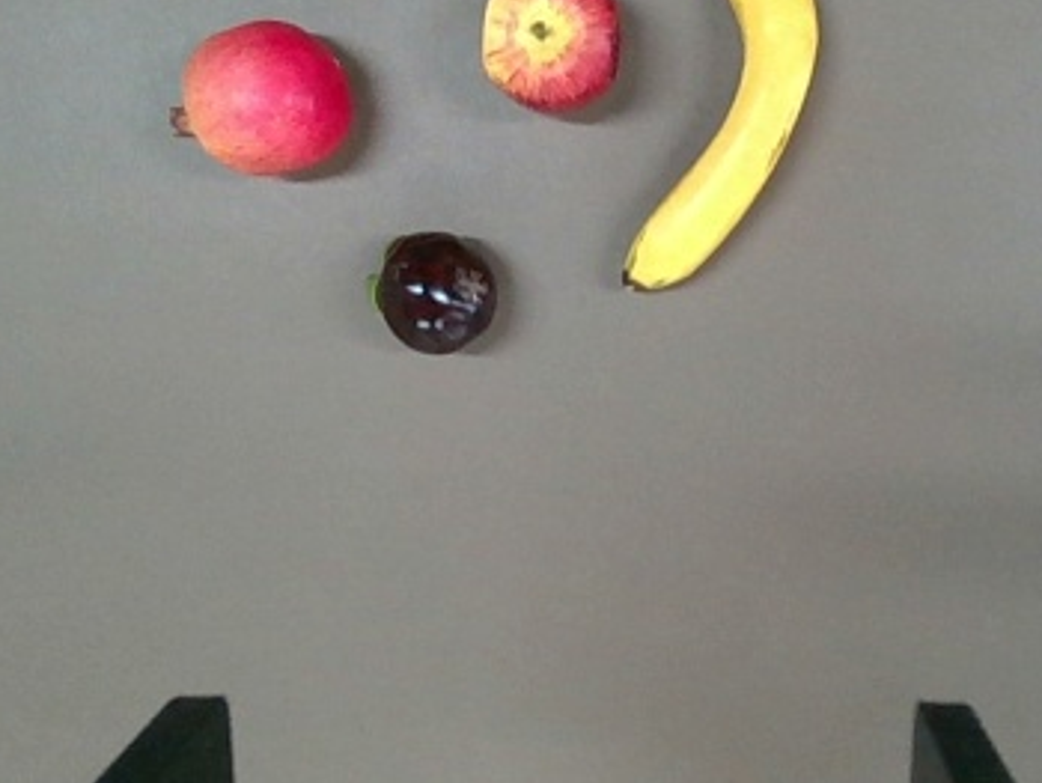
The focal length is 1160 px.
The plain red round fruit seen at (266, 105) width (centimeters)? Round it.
8 centimeters
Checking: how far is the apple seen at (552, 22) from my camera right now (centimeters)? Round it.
53 centimeters
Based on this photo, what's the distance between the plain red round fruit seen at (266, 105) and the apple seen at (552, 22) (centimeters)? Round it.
14 centimeters
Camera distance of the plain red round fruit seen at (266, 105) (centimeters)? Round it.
54 centimeters
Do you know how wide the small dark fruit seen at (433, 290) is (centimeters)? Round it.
6 centimeters
